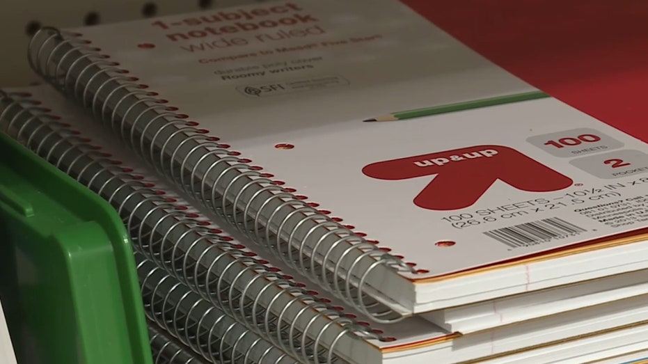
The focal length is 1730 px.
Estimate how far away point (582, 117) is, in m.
0.809
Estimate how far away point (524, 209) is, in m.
0.710
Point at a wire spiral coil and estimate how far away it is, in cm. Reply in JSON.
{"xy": [214, 172], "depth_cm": 75.4}
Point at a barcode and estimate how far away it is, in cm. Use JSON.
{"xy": [534, 232], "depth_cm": 68.7}
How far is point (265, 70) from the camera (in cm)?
87.1
